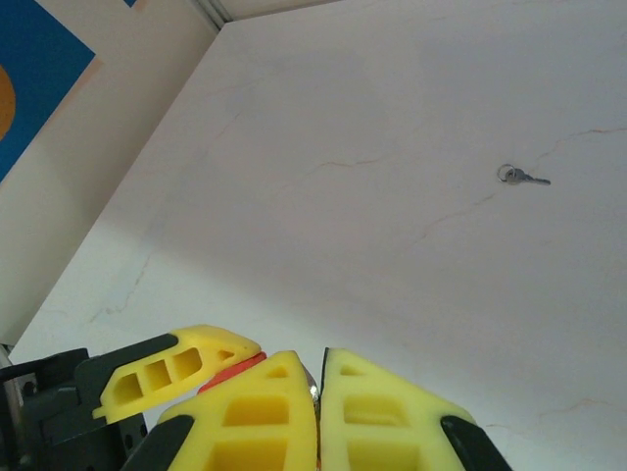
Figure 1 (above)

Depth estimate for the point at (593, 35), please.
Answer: The depth is 35.3 cm.
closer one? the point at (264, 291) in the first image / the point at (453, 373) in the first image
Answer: I'd say the point at (453, 373) in the first image.
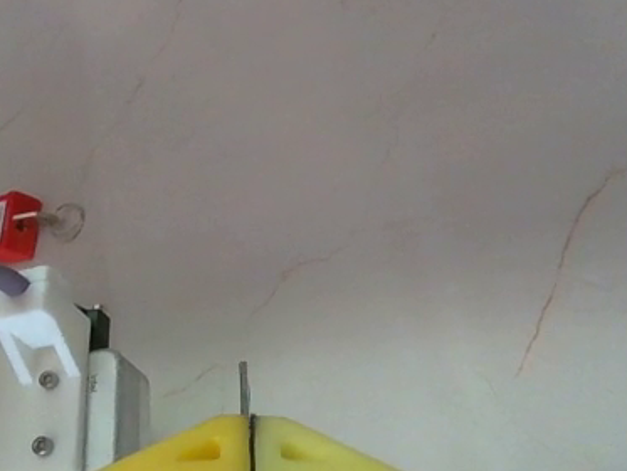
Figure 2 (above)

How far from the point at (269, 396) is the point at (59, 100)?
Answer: Straight line: 26.1 cm.
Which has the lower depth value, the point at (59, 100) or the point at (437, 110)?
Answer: That would be the point at (437, 110).
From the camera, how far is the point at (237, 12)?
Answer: About 34.7 cm.
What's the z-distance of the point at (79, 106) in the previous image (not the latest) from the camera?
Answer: About 63.7 cm from the camera.
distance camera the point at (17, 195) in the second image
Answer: Around 38.1 cm.
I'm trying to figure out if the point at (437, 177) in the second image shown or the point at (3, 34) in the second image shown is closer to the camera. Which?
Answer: The point at (437, 177) in the second image shown, it seems.
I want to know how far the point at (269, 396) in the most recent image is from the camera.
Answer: Somewhere near 27.0 cm.
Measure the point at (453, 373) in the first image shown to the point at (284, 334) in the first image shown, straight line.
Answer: Estimated: 15.6 cm.
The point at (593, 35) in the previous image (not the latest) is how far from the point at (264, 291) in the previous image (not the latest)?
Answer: About 39.8 cm.
